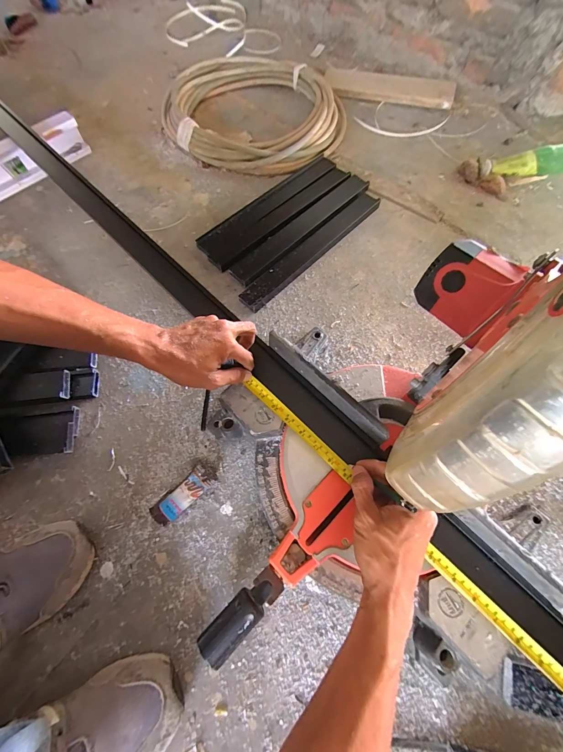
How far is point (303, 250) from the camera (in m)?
0.638
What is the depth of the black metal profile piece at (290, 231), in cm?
66.2
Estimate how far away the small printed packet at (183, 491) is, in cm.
46.6
